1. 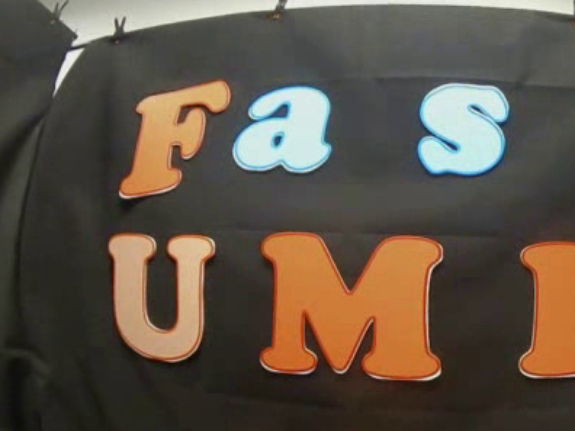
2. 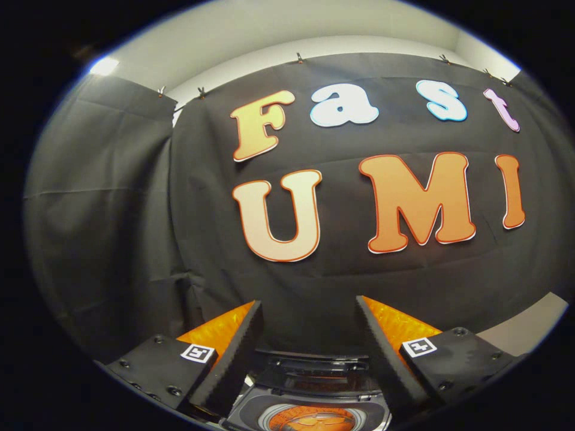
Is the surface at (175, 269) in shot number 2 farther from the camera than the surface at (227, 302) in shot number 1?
no
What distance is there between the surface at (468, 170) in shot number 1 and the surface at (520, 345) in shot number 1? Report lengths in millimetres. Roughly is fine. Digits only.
494
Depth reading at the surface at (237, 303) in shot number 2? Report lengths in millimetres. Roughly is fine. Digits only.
723
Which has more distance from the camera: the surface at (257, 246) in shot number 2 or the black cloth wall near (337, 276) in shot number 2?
surface at (257, 246) in shot number 2
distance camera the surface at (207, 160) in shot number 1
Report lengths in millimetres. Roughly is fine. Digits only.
1279
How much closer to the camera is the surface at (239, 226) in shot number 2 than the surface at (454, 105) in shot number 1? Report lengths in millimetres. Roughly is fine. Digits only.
401
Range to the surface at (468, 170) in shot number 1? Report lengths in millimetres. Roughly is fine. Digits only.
1059
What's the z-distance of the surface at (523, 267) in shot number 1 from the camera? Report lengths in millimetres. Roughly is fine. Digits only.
961
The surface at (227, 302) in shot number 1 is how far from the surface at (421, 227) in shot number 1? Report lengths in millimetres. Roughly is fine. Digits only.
525
